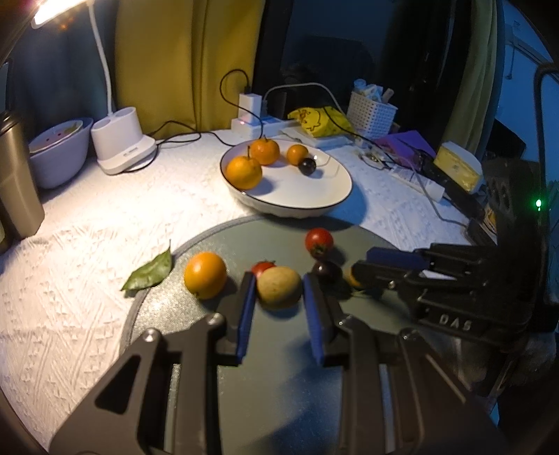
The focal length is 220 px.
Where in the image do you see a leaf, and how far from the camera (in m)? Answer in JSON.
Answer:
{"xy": [150, 271], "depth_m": 0.163}

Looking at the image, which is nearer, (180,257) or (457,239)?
(180,257)

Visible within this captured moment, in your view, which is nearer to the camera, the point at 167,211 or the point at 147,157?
the point at 167,211

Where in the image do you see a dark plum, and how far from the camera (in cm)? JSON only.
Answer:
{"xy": [326, 271], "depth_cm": 17.4}

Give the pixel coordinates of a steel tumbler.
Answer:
[15, 178]

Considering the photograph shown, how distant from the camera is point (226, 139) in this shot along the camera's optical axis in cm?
38.3

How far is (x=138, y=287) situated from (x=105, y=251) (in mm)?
65

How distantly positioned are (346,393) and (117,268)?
20.6 centimetres

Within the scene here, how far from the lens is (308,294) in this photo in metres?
0.10

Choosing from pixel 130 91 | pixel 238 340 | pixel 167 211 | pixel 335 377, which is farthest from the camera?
pixel 130 91

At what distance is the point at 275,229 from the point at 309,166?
122 millimetres

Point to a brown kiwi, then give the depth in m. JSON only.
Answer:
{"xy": [279, 286], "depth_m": 0.109}

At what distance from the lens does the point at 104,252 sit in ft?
0.54

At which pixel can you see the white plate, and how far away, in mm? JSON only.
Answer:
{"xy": [314, 196], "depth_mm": 278}

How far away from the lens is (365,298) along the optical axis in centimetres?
18.2

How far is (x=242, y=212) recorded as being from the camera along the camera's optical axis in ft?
0.80

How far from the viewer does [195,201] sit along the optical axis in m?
0.24

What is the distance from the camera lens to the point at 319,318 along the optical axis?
0.08 meters

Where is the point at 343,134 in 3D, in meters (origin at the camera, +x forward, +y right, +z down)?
(0.432, 0.146, -0.205)

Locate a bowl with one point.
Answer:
(58, 154)

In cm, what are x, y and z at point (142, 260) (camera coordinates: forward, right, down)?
(17.2, -12.9, 3.3)

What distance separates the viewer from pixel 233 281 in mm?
177

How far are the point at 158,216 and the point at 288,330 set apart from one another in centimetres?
18.1
